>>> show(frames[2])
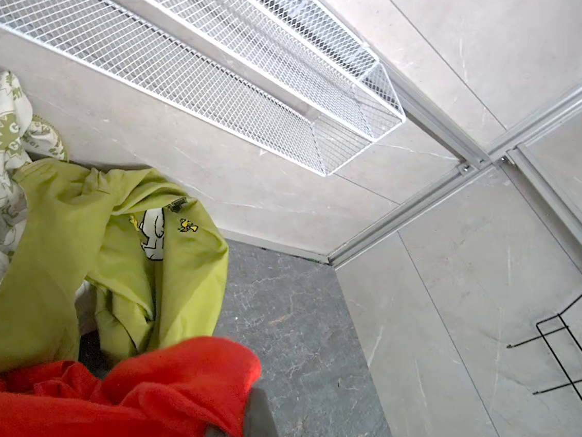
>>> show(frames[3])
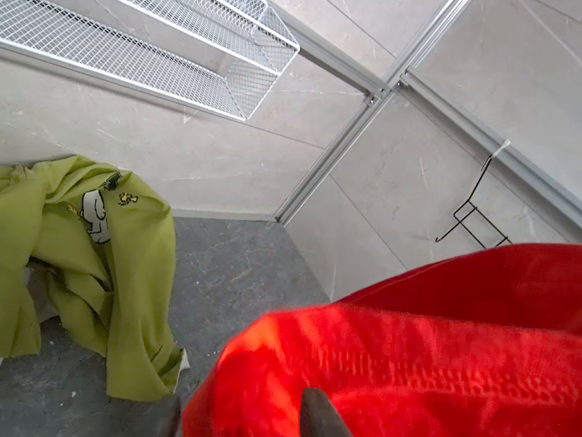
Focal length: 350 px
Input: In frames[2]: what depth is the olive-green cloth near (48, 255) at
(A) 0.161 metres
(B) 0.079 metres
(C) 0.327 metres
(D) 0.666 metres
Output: (C) 0.327 metres
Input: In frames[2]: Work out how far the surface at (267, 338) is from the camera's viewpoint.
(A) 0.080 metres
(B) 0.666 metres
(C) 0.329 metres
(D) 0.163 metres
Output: (B) 0.666 metres
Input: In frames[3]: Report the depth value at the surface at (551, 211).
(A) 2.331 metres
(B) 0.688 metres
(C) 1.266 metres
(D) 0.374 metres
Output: (B) 0.688 metres
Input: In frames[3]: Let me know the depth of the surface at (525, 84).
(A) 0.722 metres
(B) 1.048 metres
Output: (A) 0.722 metres
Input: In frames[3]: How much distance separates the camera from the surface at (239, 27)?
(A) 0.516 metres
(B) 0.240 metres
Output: (A) 0.516 metres
